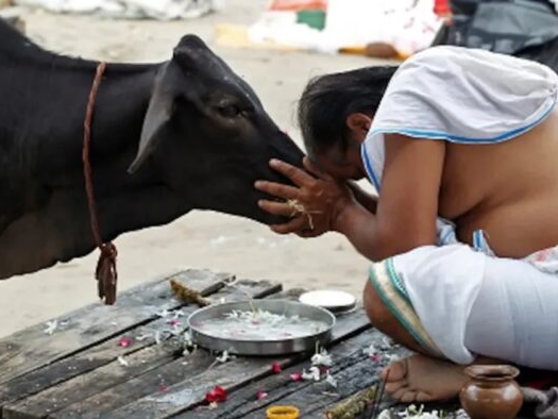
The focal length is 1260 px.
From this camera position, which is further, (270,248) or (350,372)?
(270,248)

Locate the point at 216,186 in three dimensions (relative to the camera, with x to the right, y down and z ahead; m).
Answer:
(-0.16, -0.06, 3.29)

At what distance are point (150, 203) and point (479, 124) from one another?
0.96 metres

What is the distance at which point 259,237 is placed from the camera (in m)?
5.91

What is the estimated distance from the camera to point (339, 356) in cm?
337

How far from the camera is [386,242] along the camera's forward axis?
2977mm

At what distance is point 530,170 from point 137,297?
59.6 inches

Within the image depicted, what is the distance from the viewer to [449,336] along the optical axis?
2878 millimetres

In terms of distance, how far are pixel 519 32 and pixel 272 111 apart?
69.7 inches

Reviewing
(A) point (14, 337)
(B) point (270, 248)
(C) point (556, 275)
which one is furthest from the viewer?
(B) point (270, 248)

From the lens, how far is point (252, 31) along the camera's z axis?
10.3m

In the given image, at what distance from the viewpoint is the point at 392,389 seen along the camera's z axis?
9.88 ft

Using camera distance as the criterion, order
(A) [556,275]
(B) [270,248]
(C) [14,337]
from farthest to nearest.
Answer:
(B) [270,248], (C) [14,337], (A) [556,275]

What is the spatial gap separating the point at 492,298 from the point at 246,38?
765 cm

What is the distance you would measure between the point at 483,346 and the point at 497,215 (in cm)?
31

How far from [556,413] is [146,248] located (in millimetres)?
3263

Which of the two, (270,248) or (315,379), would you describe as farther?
(270,248)

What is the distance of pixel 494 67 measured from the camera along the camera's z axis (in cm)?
296

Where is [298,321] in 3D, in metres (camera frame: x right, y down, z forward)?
(0.06, 0.32, 3.63)

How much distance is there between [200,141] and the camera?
326cm

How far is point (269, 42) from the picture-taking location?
1016 cm

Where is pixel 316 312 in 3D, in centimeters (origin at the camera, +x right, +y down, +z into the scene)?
(11, 30, 363)
